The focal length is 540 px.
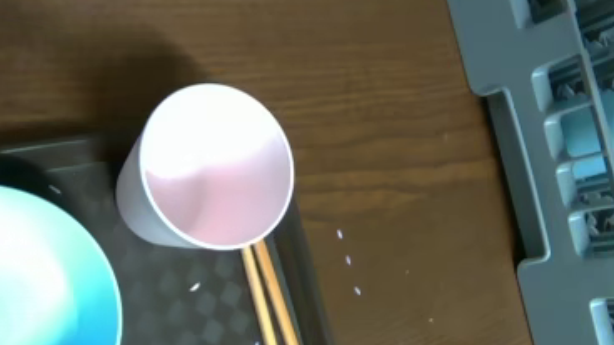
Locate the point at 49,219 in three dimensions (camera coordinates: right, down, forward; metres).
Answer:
(-0.116, 0.021, 0.238)

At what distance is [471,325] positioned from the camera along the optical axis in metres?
0.436

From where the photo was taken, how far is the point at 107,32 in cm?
32.1

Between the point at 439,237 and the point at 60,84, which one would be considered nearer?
the point at 60,84

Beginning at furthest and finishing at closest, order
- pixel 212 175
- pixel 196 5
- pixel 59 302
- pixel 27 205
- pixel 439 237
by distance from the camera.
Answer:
pixel 439 237 > pixel 196 5 > pixel 212 175 > pixel 59 302 > pixel 27 205

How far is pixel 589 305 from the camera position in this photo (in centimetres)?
42.9

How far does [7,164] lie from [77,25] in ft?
0.300

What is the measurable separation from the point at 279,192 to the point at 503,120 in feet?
0.931

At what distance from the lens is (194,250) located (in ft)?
1.039

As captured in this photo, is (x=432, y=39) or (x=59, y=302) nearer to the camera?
(x=59, y=302)

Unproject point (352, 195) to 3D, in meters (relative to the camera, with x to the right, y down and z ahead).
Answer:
(0.033, 0.017, 0.396)

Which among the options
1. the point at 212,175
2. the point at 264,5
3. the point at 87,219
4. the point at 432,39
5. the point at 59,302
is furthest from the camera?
the point at 432,39

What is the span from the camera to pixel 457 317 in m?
0.430

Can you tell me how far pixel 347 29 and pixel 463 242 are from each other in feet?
0.644

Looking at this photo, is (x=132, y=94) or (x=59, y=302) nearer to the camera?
(x=59, y=302)

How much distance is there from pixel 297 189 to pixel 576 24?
0.804 ft

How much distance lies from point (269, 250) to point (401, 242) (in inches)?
4.65

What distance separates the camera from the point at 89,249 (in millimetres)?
241

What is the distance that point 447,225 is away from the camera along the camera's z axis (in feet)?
1.458

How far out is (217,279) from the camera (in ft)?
1.054

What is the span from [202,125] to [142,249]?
3.14 inches

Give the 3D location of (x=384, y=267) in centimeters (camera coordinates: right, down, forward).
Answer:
(5.7, 7.1, 39.9)

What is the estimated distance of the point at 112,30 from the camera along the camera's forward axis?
0.323m
